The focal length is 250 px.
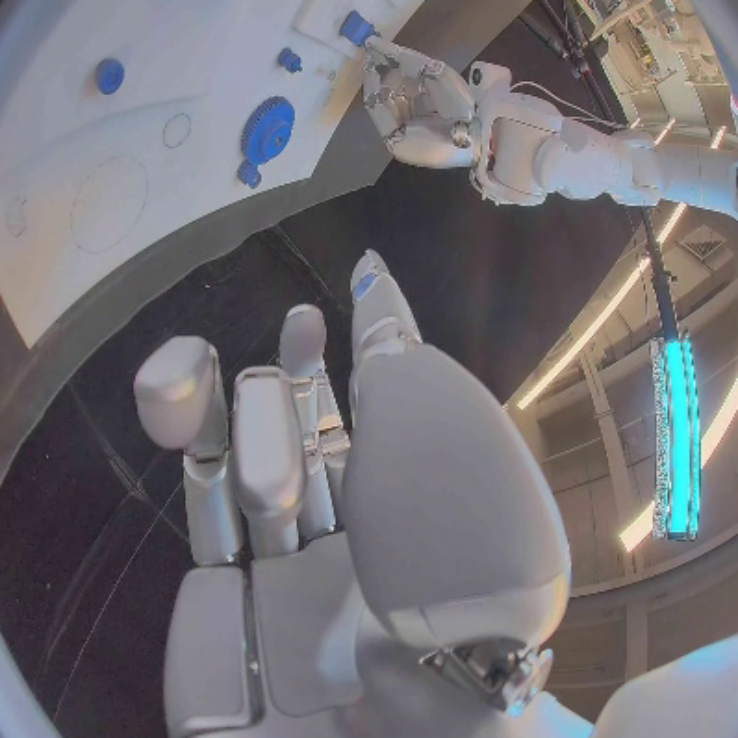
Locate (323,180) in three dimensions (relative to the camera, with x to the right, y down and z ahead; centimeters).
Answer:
(-8.9, -28.7, 42.4)

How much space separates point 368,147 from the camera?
18.46 inches

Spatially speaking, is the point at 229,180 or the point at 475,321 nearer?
the point at 229,180

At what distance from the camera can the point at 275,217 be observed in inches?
14.61

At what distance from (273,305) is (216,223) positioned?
0.612 m

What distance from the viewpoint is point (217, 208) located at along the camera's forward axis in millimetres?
226

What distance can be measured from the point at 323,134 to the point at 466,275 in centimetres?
76.2

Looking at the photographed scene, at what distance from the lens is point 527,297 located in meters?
0.918

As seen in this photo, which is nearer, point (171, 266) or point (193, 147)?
point (193, 147)

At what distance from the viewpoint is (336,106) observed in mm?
260

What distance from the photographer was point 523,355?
1.077 m

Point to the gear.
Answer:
(273, 127)

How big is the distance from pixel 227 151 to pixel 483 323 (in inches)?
40.83

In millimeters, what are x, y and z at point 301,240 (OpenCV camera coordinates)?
(-264, -400, 907)

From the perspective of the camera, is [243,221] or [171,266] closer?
[171,266]

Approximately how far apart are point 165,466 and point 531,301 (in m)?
1.385

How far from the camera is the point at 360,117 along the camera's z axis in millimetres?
339

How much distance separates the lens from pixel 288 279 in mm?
887
